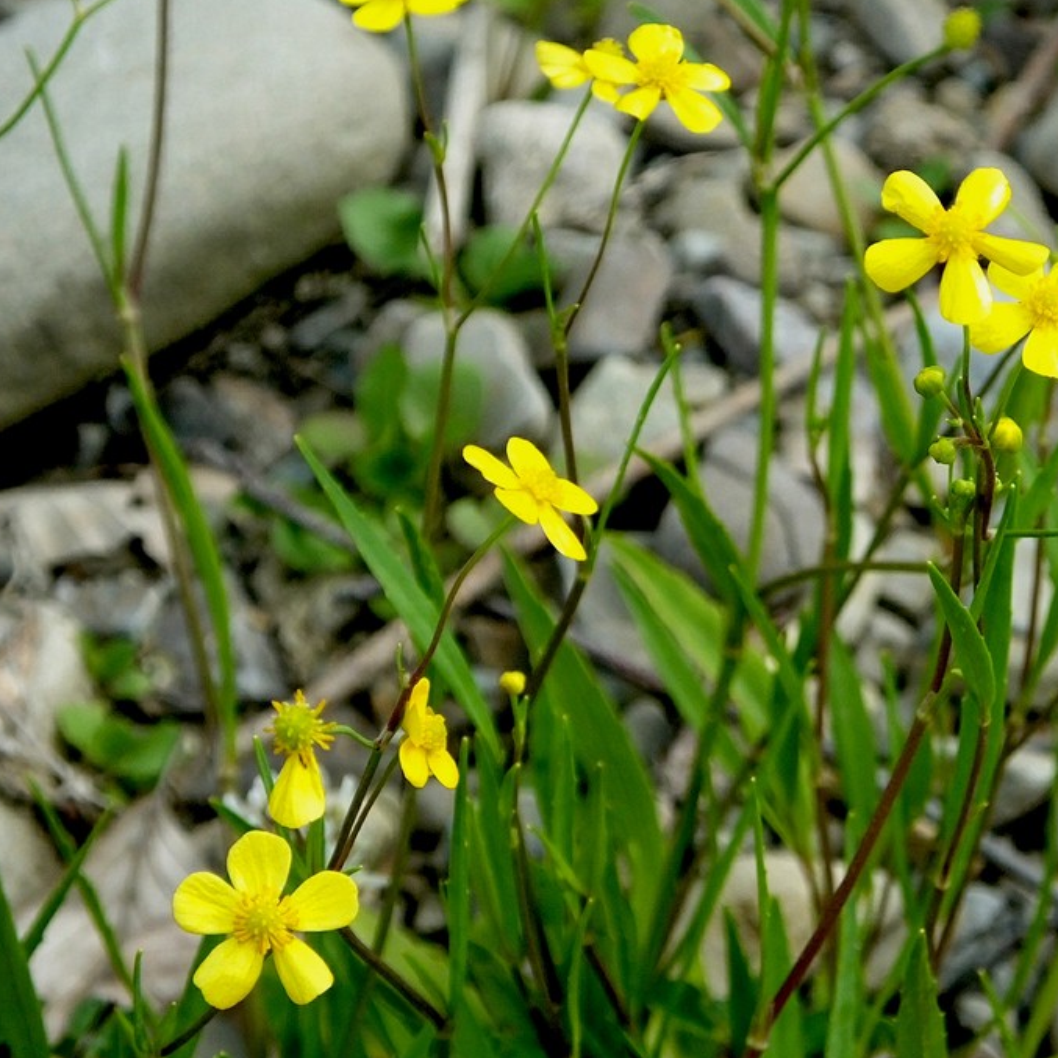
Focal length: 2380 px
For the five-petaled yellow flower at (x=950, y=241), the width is 0.6 inches.
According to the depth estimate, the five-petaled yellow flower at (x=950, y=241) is 8.2 inches from the camera.
